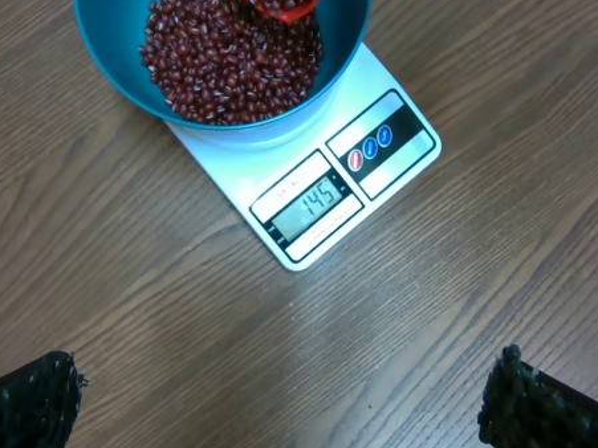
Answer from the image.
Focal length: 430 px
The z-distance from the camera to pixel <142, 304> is 32.1 cm.
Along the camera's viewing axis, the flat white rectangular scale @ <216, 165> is 30.8 cm out.
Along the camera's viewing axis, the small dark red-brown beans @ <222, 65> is 27.4 cm out.
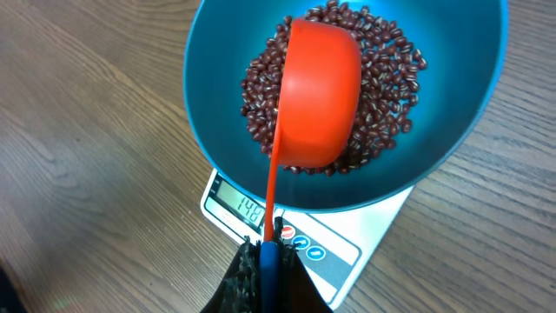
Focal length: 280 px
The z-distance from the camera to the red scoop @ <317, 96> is 11.6 cm.
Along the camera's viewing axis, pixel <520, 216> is 18.5 cm out.
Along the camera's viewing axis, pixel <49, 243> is 39.2 cm out.
